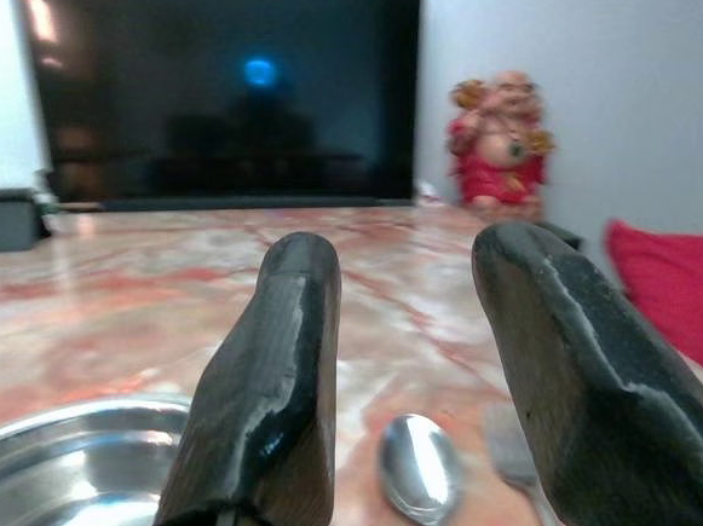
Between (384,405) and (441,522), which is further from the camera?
(384,405)

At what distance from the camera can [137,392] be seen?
330mm

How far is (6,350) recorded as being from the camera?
1.279ft

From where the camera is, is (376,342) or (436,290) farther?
(436,290)

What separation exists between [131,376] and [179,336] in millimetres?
64

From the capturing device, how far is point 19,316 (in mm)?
454

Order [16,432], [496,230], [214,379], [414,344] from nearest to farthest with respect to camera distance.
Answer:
[214,379] → [496,230] → [16,432] → [414,344]

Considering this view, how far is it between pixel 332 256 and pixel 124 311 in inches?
16.99

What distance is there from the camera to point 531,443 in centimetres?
8.3

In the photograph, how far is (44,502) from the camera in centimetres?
20.6

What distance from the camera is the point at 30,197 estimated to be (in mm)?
687

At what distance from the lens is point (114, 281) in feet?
1.78

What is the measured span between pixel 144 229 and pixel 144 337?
1.424ft

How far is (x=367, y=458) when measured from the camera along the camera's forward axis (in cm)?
26.8

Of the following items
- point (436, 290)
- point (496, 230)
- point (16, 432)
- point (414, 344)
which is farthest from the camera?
point (436, 290)

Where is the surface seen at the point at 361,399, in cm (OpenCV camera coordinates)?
(0.6, 9.1, 32.3)

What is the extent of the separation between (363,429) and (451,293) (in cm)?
24.3

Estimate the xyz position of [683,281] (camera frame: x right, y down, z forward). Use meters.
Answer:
(0.604, 0.033, 0.866)

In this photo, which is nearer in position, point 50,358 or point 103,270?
point 50,358

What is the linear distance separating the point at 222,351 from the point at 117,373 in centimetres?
33.2

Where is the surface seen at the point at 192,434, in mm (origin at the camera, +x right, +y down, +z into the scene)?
(-21, 23, 64)

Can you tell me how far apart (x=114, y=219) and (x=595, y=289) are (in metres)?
0.92

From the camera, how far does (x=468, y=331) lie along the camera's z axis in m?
0.42
